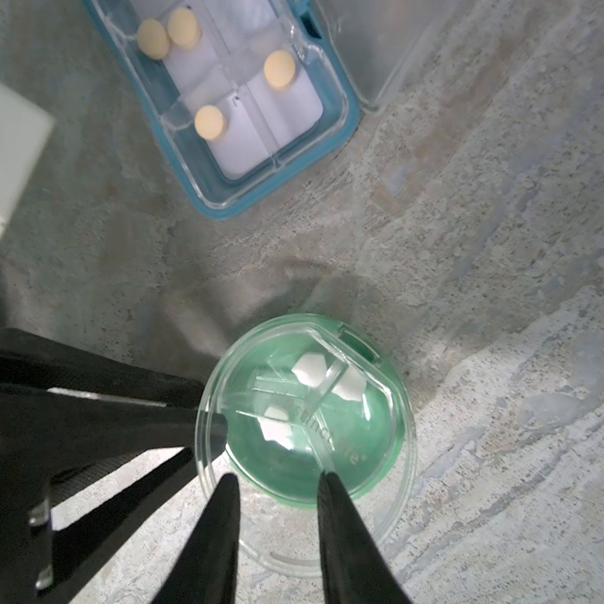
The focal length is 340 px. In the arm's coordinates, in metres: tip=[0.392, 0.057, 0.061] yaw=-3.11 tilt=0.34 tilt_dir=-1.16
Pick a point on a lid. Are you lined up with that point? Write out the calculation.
Lid: pixel (308, 395)
Going straight down, the gripper lands at: (287, 411)
Error right in the picture ≈ 0.008 m
Error up in the picture ≈ 0.008 m
Picture right, in the arm's axes = (cos(yaw), sin(yaw)) = (cos(-3.11), sin(-3.11)) = (-1.000, -0.032)
Picture up, in the arm's axes = (-sin(yaw), cos(yaw)) = (0.032, -1.000)
Move = error right * picture right + error up * picture up = 0.008 * (-1.000, -0.032) + 0.008 * (0.032, -1.000) = (-0.008, -0.008) m
Goal = tip + move = (0.392, 0.057) + (-0.008, -0.008) = (0.384, 0.049) m
Length of the move = sqrt((-0.008)^2 + (-0.008)^2) = 0.011 m
Lined up (within 0.02 m)? 0.011 < 0.02, so yes
